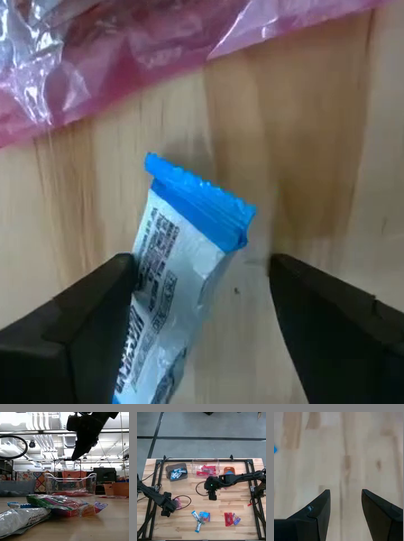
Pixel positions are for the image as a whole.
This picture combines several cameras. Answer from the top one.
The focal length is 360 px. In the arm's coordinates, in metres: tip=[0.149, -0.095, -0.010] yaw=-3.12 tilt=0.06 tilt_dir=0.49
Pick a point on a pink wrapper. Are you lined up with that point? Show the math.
Pink wrapper: pixel (66, 56)
Spot straight below the gripper: (202, 268)
Offset right in the picture ≈ -0.034 m
Offset up in the picture ≈ 0.059 m
Picture right, in the arm's axes = (cos(yaw), sin(yaw)) = (cos(-3.12), sin(-3.12)) = (-1.000, -0.022)
Picture up, in the arm's axes = (-sin(yaw), cos(yaw)) = (0.022, -1.000)
Move = offset right * picture right + offset up * picture up = -0.034 * (-1.000, -0.022) + 0.059 * (0.022, -1.000) = (0.035, -0.058) m
New position = tip + move = (0.149, -0.095) + (0.035, -0.058) = (0.184, -0.153) m
Length of the move = sqrt(0.035^2 + (-0.058)^2) = 0.068 m
Lined up (within 0.02 m)? 0.068 >= 0.02, so no
